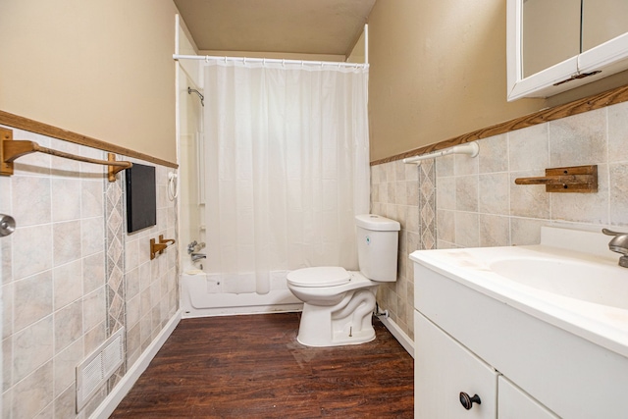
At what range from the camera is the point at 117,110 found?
1.35 meters

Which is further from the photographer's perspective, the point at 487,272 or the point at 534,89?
the point at 534,89

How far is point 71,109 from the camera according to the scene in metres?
1.05

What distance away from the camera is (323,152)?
2.25 metres

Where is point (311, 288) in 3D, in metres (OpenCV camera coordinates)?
(-0.01, 0.48, 1.74)

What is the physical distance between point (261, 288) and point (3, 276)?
60.8 inches

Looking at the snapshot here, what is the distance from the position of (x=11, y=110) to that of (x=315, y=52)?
2.67 meters

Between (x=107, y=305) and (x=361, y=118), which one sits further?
(x=361, y=118)

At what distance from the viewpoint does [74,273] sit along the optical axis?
3.53ft

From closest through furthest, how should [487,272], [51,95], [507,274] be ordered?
[487,272] → [507,274] → [51,95]

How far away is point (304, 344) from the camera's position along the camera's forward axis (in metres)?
1.85

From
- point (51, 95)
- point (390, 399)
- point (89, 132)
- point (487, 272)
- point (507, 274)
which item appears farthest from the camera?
point (390, 399)

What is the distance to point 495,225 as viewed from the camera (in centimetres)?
110

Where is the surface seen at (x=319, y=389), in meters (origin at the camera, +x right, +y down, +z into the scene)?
(0.03, 0.90, 1.44)

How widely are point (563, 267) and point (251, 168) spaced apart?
189cm

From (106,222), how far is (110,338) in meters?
0.53

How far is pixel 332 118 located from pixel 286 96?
393mm

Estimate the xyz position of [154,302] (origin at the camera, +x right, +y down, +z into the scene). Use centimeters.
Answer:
(-99, 58, 178)

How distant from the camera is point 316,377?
5.03ft

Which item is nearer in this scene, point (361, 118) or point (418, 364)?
point (418, 364)

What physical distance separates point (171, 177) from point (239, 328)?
1.19 metres

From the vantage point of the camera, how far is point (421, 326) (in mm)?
808

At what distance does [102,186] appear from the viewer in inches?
49.4
